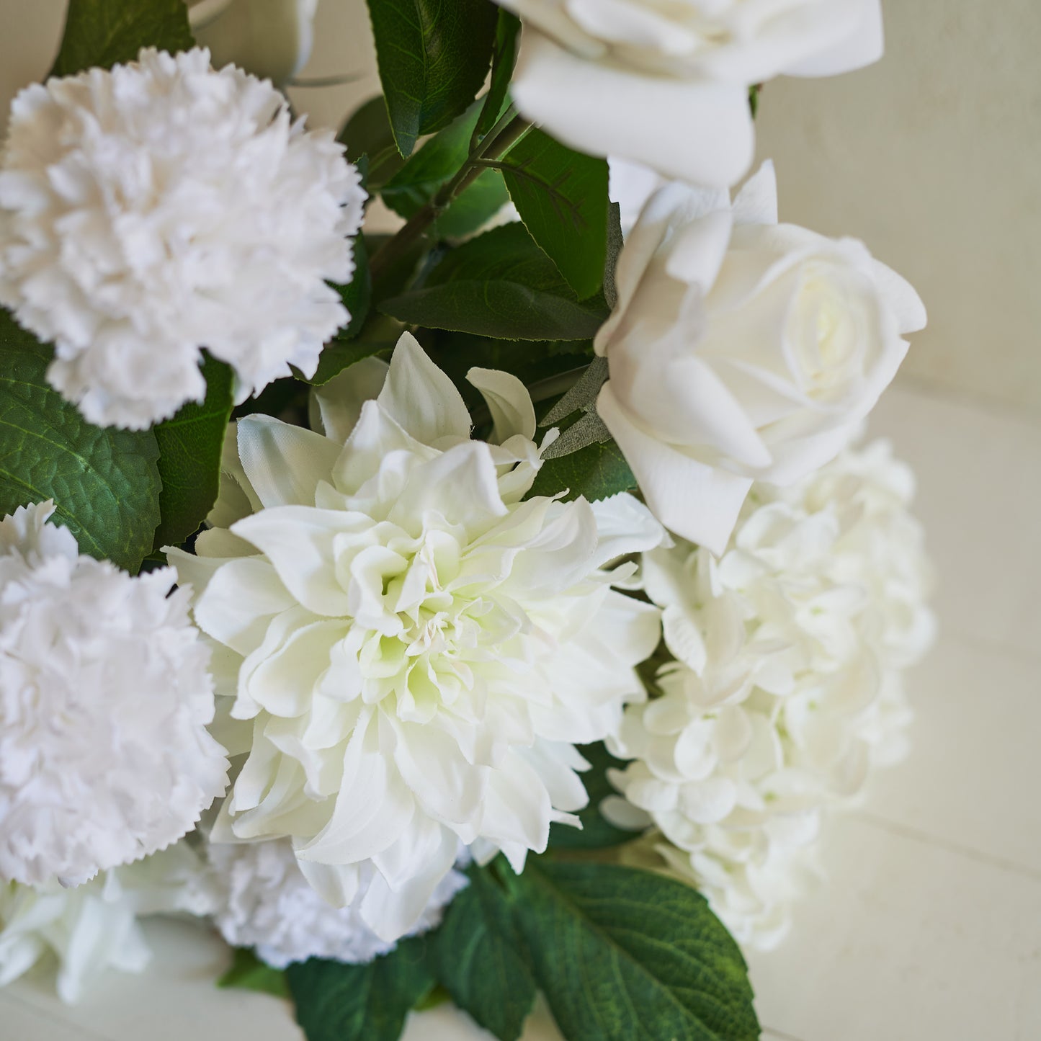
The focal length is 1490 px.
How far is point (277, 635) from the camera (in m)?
0.400
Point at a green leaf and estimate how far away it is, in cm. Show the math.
Position in the image: (500, 292)
Endpoints: (385, 301), (606, 305)
Apparent span = sqrt((606 - 385)^2 + (305 - 301)^2) = 221 px
Physical span ≈ 6.4 cm
Depth = focal length * physical span / apparent span = 1490 * 6.4 / 221 = 43.1 cm
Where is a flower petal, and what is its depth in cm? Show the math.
Position in the image: (635, 114)
Endpoints: (514, 74), (752, 151)
Apparent span = sqrt((752 - 514)^2 + (151 - 74)^2) = 250 px
Physical span ≈ 5.6 cm
Depth = focal length * physical span / apparent span = 1490 * 5.6 / 250 = 33.4 cm
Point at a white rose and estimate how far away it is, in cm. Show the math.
Position in the image: (743, 351)
Endpoints: (664, 523), (799, 229)
Apparent span = sqrt((799 - 664)^2 + (523 - 229)^2) = 324 px
Physical span ≈ 8.0 cm
Depth = focal length * physical span / apparent span = 1490 * 8.0 / 324 = 36.8 cm
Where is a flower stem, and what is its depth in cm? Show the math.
Position in the image: (451, 189)
Endpoints: (372, 275), (519, 117)
Apparent span = sqrt((519 - 372)^2 + (275 - 117)^2) = 216 px
Physical span ≈ 6.4 cm
Depth = focal length * physical span / apparent span = 1490 * 6.4 / 216 = 44.1 cm
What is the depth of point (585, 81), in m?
0.335
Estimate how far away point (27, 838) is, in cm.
37.0
